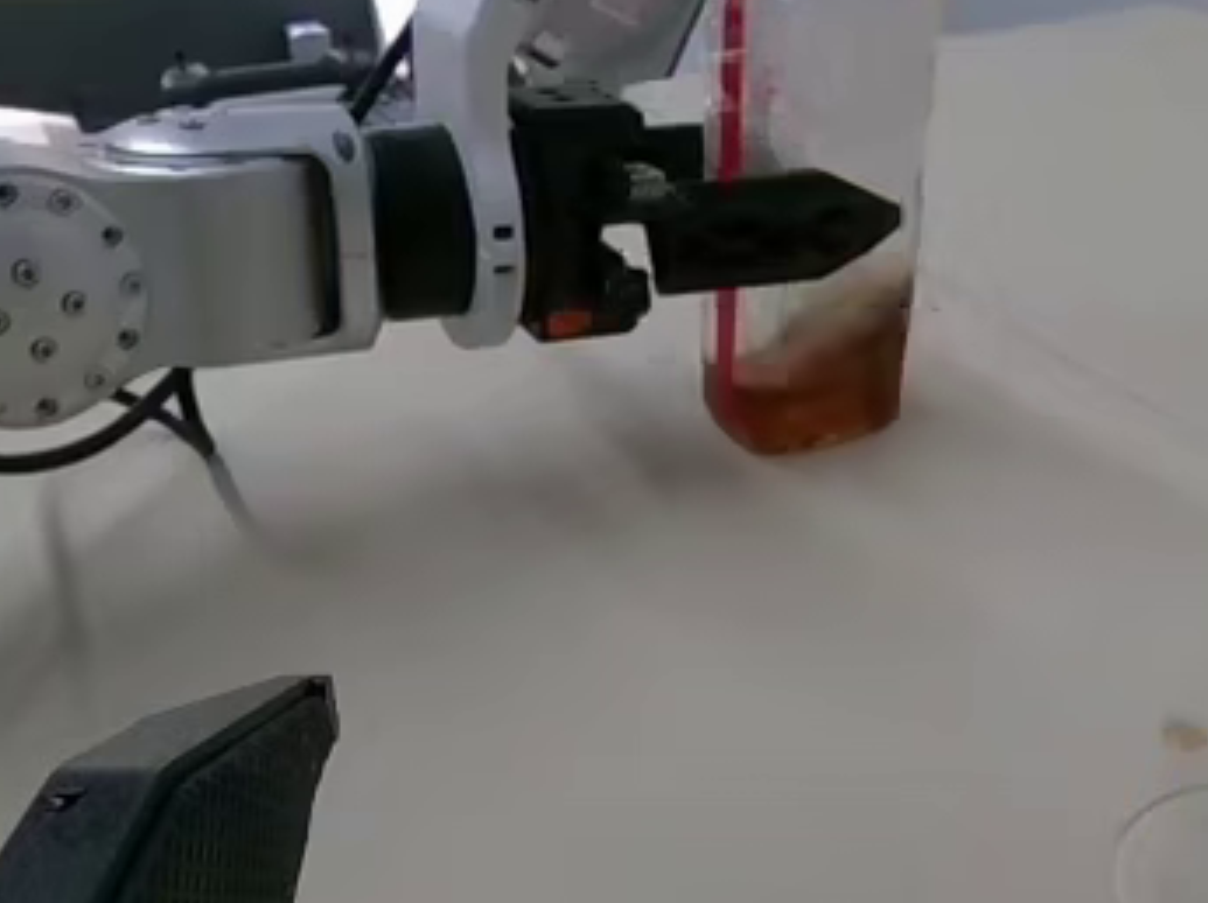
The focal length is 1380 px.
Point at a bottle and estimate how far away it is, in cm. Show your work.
Location: (821, 26)
Endpoints: (707, 150), (921, 156)
Apparent size = √((921 - 707)² + (156 - 150)²) = 214 px
Physical size ≈ 5.6 cm
Depth = focal length · physical size / apparent size = 1380 · 5.6 / 214 = 36.1 cm
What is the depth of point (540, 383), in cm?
42.2
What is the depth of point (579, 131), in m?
0.335
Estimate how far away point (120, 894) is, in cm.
6.8
